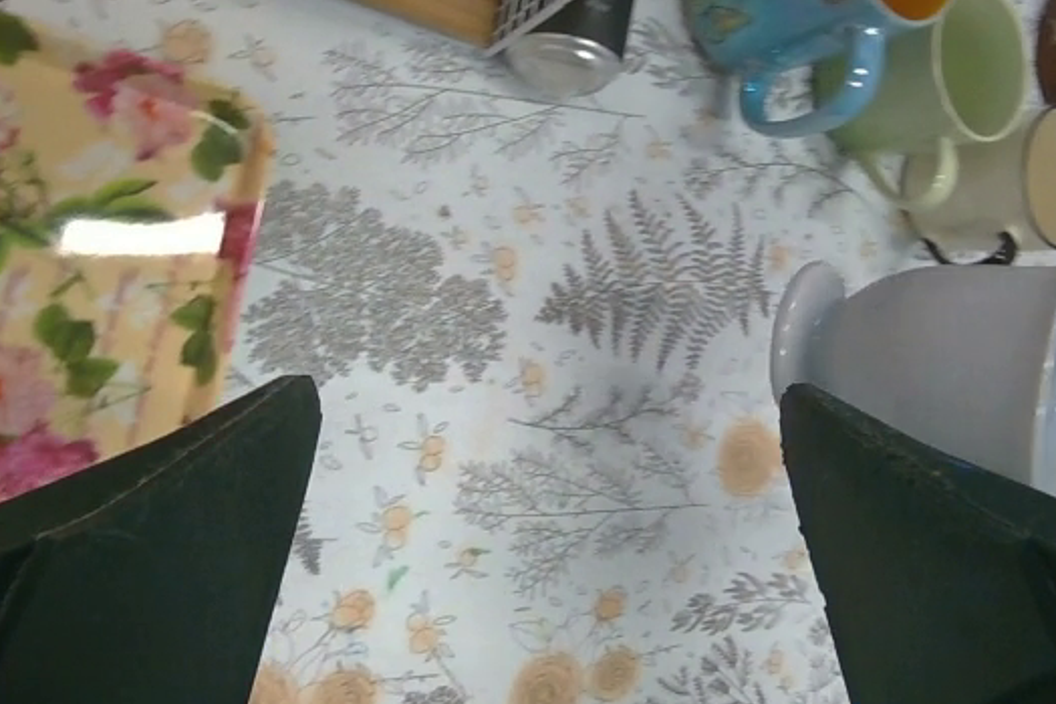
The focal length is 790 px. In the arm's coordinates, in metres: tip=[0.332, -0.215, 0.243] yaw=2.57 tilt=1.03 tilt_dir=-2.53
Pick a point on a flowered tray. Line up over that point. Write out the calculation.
Flowered tray: at (67, 239)
Going straight down, the gripper lands at: (276, 366)
Error right in the picture ≈ -0.077 m
Error up in the picture ≈ 0.048 m
Picture right, in the arm's axes = (cos(yaw), sin(yaw)) = (cos(2.57), sin(2.57)) = (-0.841, 0.541)
Picture up, in the arm's axes = (-sin(yaw), cos(yaw)) = (-0.541, -0.841)
Move = error right × picture right + error up × picture up = -0.077 × (-0.841, 0.541) + 0.048 × (-0.541, -0.841) = (0.039, -0.082) m
New position = tip + move = (0.332, -0.215) + (0.039, -0.082) = (0.371, -0.297) m
Distance to move = √(0.039² + (-0.082)²) = 0.091 m
Lined up to begin with (within 0.02 m)? 0.091 ≥ 0.02, so no
